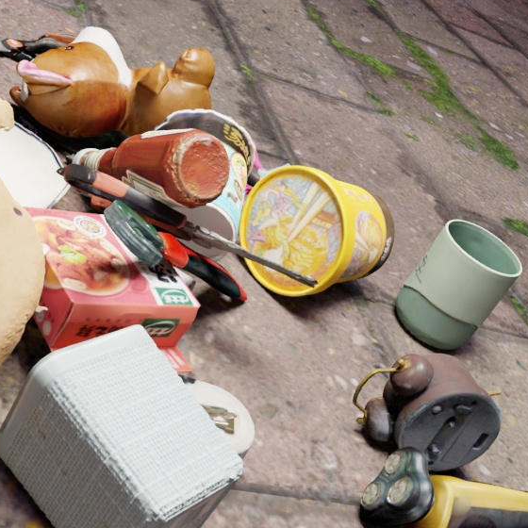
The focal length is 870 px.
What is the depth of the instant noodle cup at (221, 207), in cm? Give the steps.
Opposite edges: (179, 110), (222, 257)
Physical size parallel to the image plane ~ 14.1 cm
Apparent size = sqrt((222 - 179)**2 + (257 - 110)**2) = 153 px
Depth = focal length * physical size / apparent size = 870 * 14.1 / 153 = 80.2 cm
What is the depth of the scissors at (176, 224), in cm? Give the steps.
Opposite edges: (63, 168), (313, 285)
Physical size parallel to the image plane ~ 22.1 cm
Apparent size = sqrt((313 - 63)**2 + (285 - 168)**2) = 276 px
Depth = focal length * physical size / apparent size = 870 * 22.1 / 276 = 69.7 cm
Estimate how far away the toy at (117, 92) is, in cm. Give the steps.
Opposite edges: (9, 90), (209, 90)
Physical size parallel to the image plane ~ 19.8 cm
Apparent size = 209 - 9 = 200 px
Depth = focal length * physical size / apparent size = 870 * 19.8 / 200 = 86.1 cm
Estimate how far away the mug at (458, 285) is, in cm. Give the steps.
Opposite edges: (494, 234), (415, 338)
Physical size parallel to the image plane ~ 13.0 cm
Apparent size = sqrt((494 - 415)**2 + (338 - 234)**2) = 131 px
Depth = focal length * physical size / apparent size = 870 * 13.0 / 131 = 86.3 cm
